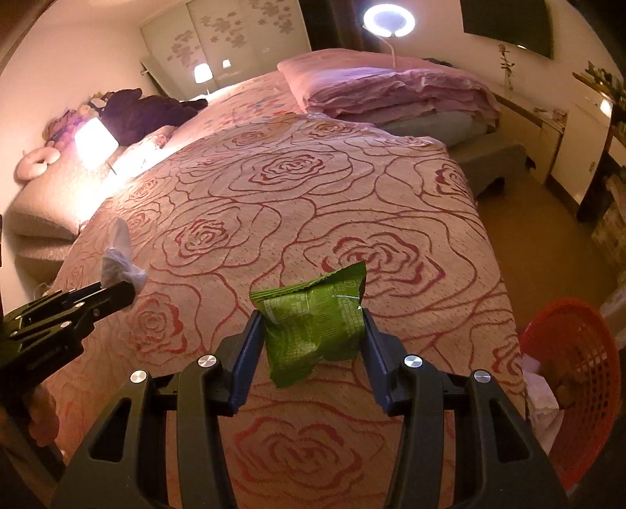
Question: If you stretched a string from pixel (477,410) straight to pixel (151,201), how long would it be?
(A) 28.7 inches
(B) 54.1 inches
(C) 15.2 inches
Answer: (C) 15.2 inches

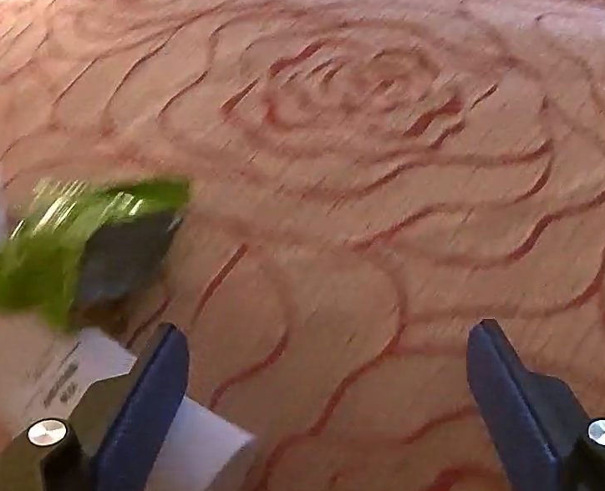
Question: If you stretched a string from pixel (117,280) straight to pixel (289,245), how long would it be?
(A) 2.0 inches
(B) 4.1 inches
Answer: (A) 2.0 inches

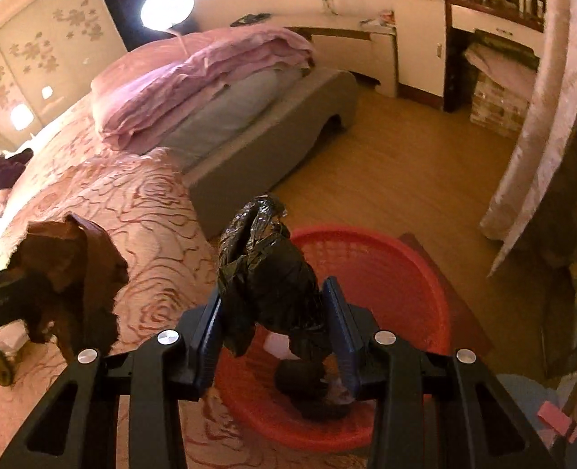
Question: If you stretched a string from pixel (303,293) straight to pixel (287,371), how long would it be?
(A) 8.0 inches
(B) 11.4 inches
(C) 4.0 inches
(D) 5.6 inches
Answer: (A) 8.0 inches

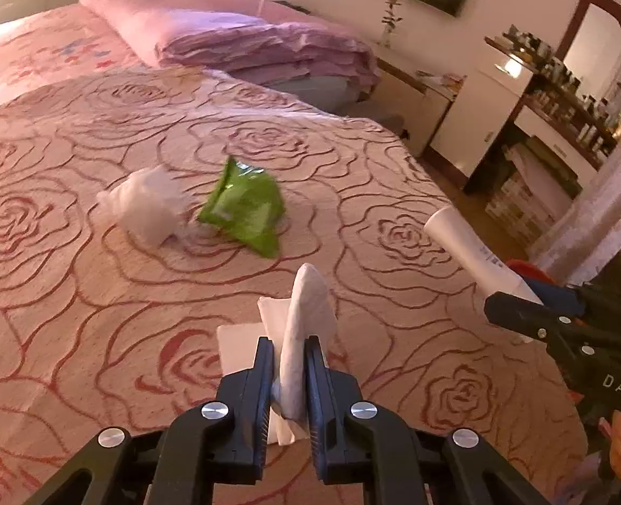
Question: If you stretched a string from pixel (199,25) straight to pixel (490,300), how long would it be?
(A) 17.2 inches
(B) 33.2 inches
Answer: (B) 33.2 inches

